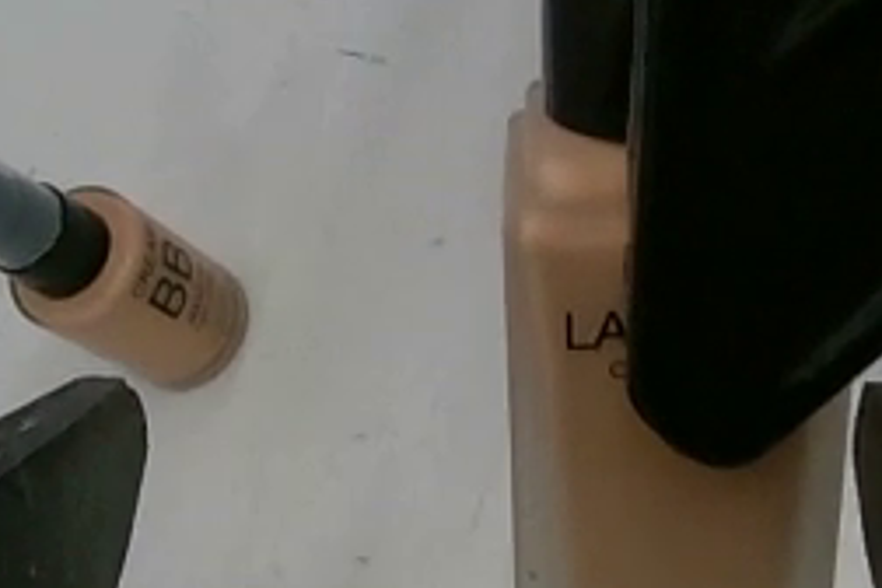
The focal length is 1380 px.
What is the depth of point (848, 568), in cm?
28.9
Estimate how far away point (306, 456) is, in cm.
34.3
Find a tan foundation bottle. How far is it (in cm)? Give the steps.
Location: (120, 285)
Edges: (43, 326), (108, 195)
Span in the image = sqrt((108 - 43)**2 + (326 - 195)**2) = 146 px
Actual span ~ 3.4 cm
Distance = focal length * actual span / span in the image = 1380 * 3.4 / 146 = 32.1 cm
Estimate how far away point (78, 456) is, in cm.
13.4
